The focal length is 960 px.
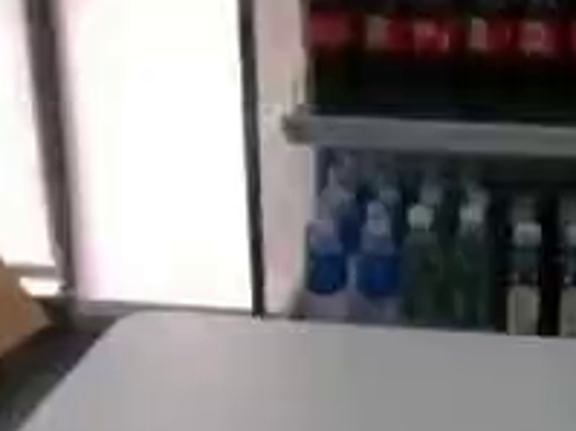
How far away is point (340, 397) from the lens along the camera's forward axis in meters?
0.505

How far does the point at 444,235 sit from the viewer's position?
1348 millimetres

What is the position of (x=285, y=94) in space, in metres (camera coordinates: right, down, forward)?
(0.001, -0.176, 1.399)

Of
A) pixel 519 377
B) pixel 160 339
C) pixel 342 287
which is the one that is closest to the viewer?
pixel 519 377

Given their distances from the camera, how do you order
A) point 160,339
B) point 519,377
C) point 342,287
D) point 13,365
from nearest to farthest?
point 519,377
point 160,339
point 342,287
point 13,365

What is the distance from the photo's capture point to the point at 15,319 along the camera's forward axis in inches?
82.08

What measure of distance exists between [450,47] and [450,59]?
2.1 cm

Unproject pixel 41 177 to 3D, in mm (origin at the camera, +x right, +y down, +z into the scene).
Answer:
(-528, -81, 2172)

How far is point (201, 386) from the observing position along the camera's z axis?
52.3cm

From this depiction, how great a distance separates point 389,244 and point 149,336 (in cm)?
81.0

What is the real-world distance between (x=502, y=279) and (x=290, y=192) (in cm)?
38.3

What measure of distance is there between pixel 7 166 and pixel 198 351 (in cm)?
176.8

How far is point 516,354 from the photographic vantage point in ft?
1.768

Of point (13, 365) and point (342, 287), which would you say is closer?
point (342, 287)

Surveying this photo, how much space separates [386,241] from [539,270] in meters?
0.227

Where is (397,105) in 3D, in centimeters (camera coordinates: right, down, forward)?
(15.6, -15.2, 131.6)

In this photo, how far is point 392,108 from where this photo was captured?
1315mm

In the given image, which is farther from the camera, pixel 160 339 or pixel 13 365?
pixel 13 365

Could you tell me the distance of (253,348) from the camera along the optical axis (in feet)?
1.848

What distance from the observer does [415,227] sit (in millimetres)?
1331

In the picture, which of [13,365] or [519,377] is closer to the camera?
[519,377]

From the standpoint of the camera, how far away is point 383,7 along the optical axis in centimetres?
127.4

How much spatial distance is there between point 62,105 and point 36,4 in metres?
0.214
